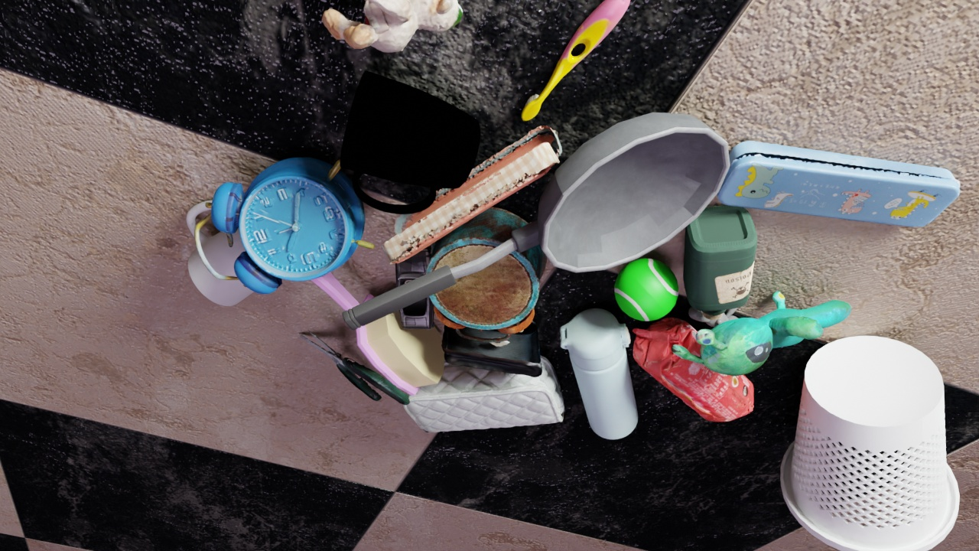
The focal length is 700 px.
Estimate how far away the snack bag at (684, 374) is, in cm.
82.3
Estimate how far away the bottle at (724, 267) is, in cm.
70.5
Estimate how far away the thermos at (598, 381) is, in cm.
85.4
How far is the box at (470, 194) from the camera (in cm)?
63.4
